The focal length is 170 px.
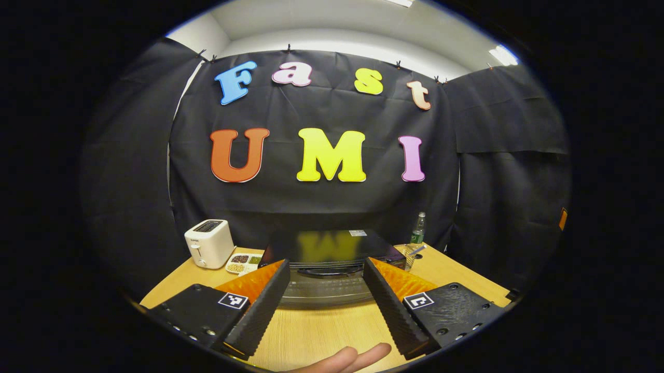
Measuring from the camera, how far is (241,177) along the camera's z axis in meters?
0.649

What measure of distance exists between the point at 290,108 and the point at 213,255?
0.769 m

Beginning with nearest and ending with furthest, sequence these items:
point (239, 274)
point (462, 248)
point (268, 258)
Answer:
point (268, 258)
point (239, 274)
point (462, 248)

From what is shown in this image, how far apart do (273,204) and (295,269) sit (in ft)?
1.525

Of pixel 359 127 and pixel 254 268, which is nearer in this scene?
pixel 254 268

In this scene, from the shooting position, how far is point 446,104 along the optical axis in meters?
0.795

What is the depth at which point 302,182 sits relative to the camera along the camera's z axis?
70.3cm

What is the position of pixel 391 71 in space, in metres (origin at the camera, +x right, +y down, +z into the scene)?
(0.406, -0.890, 0.760)

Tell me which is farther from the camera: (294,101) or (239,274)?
(294,101)

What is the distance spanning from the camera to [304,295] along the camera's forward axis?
0.296 m

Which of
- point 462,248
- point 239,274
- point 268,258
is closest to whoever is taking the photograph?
point 268,258

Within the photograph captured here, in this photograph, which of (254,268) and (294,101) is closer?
(254,268)

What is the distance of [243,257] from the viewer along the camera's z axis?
49.5 centimetres

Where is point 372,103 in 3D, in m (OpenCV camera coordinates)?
(0.232, -0.529, 0.760)

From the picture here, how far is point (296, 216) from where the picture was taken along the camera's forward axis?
69.7 cm

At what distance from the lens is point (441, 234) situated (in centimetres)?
84.8

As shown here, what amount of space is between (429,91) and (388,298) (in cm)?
126.2

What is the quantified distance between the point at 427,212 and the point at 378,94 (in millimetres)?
812

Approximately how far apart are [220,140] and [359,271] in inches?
30.86

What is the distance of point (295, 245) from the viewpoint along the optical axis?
1.177 feet

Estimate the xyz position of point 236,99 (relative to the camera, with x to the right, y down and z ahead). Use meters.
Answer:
(-0.474, -0.522, 0.621)

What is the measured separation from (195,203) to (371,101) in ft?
3.508

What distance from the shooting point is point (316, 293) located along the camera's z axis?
30.0 centimetres
